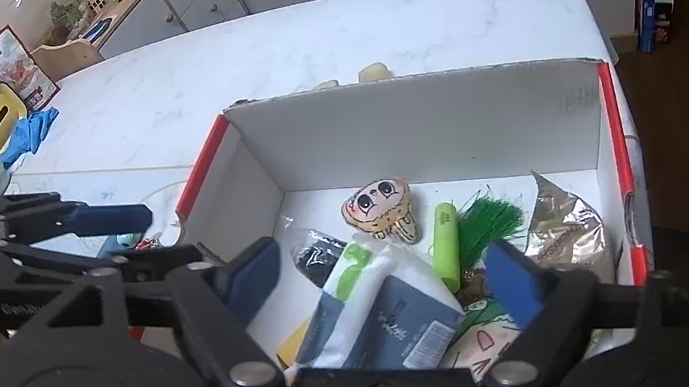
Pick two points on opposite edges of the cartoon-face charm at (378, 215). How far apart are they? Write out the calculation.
True size ≈ 4.8 cm
Edges: (347, 223), (411, 208)
Size in pixels = √((411 − 347)² + (223 − 208)²) = 66 px
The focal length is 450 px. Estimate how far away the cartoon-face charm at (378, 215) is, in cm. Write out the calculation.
Distance = focal length × true size ÷ size in pixels = 450 × 4.8 ÷ 66 = 32.7 cm
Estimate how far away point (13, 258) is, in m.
0.140
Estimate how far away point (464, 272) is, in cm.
26.9
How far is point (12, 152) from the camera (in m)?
0.716
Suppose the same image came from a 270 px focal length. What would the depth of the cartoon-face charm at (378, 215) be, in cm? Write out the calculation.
Distance = focal length × true size ÷ size in pixels = 270 × 4.8 ÷ 66 = 19.6 cm
